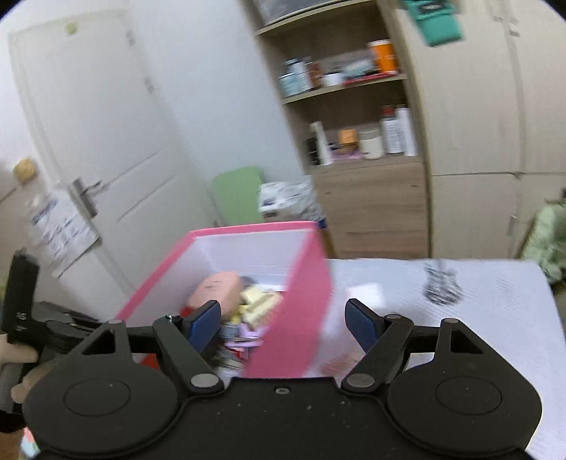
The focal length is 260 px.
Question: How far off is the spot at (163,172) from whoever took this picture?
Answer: 138.8cm

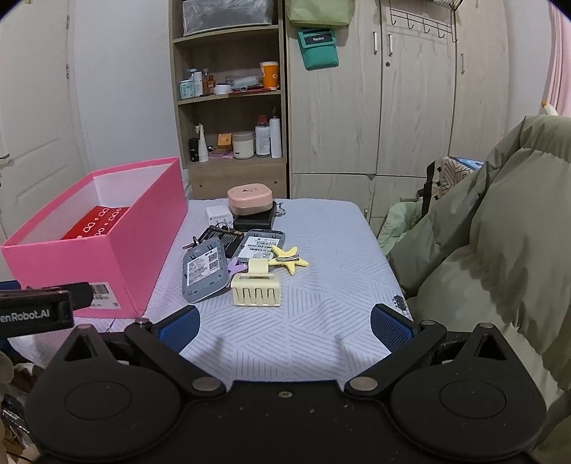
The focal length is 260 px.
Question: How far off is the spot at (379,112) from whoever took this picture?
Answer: 95.8cm

